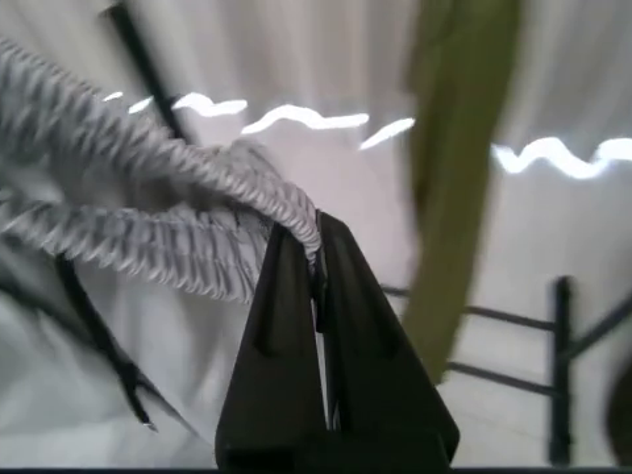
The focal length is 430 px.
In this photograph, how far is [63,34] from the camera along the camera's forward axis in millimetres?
1425

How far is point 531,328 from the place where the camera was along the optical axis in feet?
3.309

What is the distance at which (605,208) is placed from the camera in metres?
1.203

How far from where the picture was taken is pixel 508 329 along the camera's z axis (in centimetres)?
101.1

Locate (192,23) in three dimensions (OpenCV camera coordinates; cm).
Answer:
(-38.5, -66.8, 128.0)

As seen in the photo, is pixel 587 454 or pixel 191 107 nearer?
pixel 587 454

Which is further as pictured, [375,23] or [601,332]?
[375,23]

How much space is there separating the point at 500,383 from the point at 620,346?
0.262 m

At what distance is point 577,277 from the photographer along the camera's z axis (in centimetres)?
109.1

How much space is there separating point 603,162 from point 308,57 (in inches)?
35.40

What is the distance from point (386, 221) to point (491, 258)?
28.3 cm

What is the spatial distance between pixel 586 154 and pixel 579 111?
14.2cm

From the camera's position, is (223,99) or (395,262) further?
(223,99)

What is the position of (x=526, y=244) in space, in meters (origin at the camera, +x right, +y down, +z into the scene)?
(0.536, 0.018, 1.145)

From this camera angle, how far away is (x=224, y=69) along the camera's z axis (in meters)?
1.398

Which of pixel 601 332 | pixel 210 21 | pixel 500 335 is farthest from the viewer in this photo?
pixel 210 21

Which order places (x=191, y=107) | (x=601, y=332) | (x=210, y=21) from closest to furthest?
(x=601, y=332)
(x=210, y=21)
(x=191, y=107)

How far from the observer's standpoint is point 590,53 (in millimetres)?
1037

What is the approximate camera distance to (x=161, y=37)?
4.478 feet

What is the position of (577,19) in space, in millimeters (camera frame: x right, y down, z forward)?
(572, -480, 982)

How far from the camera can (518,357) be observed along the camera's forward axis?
3.207 feet

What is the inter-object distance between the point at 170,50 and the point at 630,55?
1.288m

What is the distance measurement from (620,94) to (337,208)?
0.747 m
